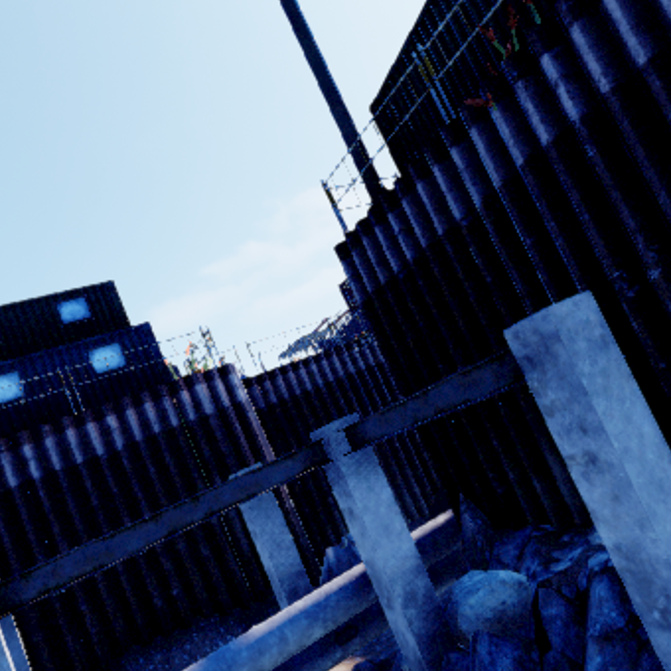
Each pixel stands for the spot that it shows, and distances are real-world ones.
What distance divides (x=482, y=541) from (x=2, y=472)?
39.6ft

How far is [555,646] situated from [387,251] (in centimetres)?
656

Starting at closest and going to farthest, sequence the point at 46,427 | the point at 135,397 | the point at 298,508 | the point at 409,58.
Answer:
the point at 409,58
the point at 46,427
the point at 135,397
the point at 298,508

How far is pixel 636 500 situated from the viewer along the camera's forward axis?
193 inches

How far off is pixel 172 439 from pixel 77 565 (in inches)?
408

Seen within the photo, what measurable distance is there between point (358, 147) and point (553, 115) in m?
5.35

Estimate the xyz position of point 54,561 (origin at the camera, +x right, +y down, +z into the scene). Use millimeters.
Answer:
(-3246, 2648, 7956)

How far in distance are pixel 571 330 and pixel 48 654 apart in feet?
50.5

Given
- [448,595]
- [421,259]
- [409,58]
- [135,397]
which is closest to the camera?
[421,259]

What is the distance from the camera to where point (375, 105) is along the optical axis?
1307cm

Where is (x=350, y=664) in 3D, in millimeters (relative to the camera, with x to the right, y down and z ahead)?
(382, 6553, 12843)

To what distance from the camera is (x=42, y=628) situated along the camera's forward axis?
51.8ft

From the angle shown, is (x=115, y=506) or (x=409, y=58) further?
(x=115, y=506)

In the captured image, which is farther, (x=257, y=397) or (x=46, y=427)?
(x=257, y=397)

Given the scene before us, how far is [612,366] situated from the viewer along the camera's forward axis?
17.2ft

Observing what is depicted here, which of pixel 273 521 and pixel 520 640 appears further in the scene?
pixel 273 521

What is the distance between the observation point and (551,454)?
9039mm

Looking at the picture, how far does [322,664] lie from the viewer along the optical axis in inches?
431

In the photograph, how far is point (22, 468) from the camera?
660 inches

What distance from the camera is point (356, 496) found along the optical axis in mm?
9330

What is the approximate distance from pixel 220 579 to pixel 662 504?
14.7m

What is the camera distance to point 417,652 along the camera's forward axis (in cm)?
903

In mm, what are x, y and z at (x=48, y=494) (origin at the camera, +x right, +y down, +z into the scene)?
(-6984, 3909, 16732)
